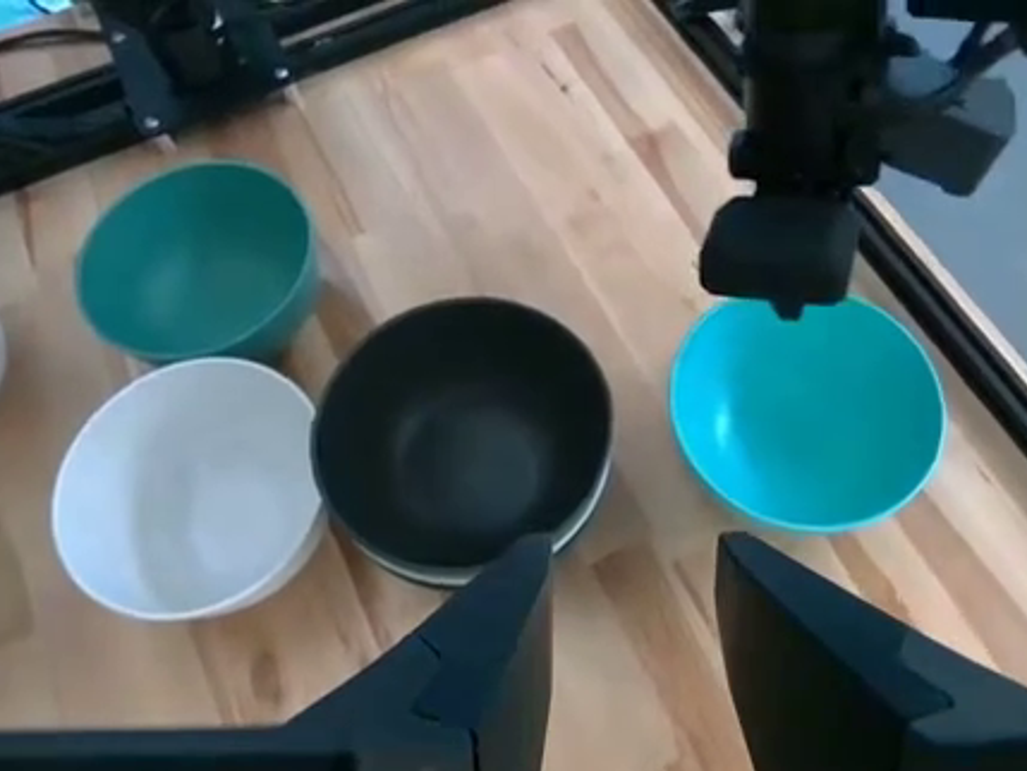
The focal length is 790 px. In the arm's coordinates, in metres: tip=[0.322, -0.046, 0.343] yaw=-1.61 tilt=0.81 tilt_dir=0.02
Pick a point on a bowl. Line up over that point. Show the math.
Bowl: pixel (807, 413)
Where the gripper would land: (628, 749)
Error right in the image ~ 0.117 m
Error up in the image ~ 0.195 m
Image right, in the arm's axes = (cos(yaw), sin(yaw)) = (cos(-1.61), sin(-1.61)) = (-0.039, -0.999)
Image up, in the arm's axes = (-sin(yaw), cos(yaw)) = (0.999, -0.039)
Move = error right * image right + error up * image up = 0.117 * (-0.039, -0.999) + 0.195 * (0.999, -0.039) = (0.190, -0.124) m
Target = tip + move = (0.322, -0.046) + (0.190, -0.124) = (0.512, -0.170) m
Distance to move = sqrt(0.190**2 + (-0.124)**2) = 0.227 m
Already lined up (within 0.02 m)? 0.227 >= 0.02, so no
